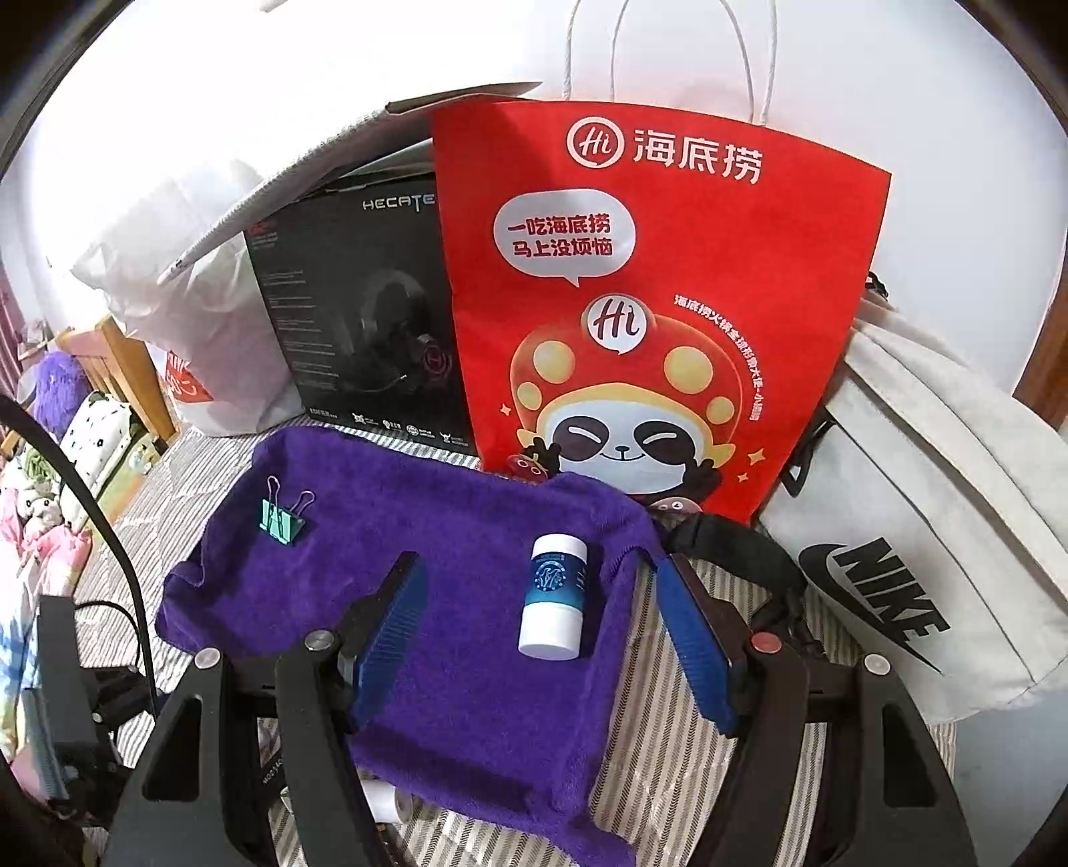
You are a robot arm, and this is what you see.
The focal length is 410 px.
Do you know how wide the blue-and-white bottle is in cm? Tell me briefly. It's about 4 centimetres across.
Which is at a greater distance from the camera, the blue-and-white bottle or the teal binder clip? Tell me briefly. I'd go with the teal binder clip.
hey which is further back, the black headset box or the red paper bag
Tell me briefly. That would be the black headset box.
